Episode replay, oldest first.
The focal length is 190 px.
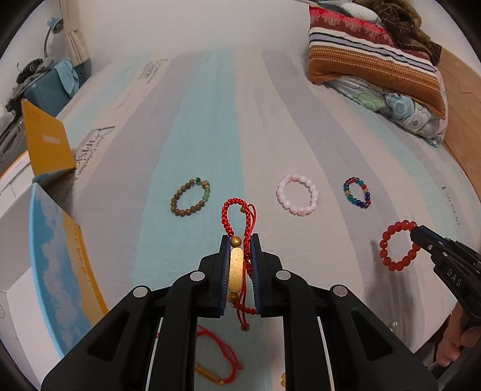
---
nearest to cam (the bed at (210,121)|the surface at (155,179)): the surface at (155,179)
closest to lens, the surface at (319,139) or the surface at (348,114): the surface at (319,139)
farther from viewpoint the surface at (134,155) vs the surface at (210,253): the surface at (134,155)
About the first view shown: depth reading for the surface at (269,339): 15.9 cm
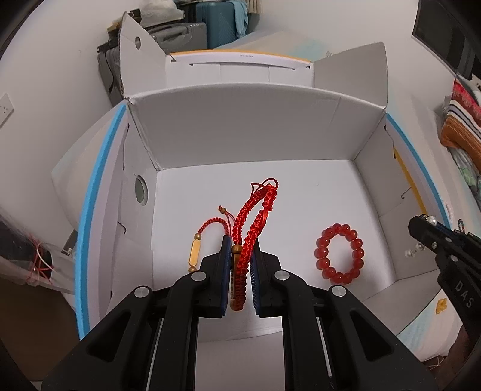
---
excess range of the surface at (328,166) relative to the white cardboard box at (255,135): 5.1 cm
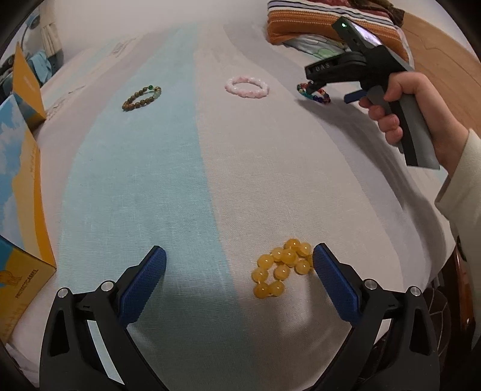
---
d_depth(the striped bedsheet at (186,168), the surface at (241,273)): 4.0 cm
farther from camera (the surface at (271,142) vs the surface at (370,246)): the surface at (271,142)
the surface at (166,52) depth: 43.0 cm
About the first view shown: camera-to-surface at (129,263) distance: 19.8 cm
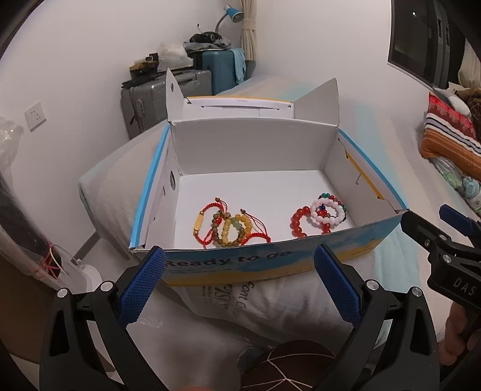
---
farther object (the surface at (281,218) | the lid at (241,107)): the lid at (241,107)
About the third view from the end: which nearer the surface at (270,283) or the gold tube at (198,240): the surface at (270,283)
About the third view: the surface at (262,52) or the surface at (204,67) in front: the surface at (204,67)
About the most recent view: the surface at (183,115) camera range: 48.8 cm
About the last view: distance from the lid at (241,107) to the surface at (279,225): 38.5 cm
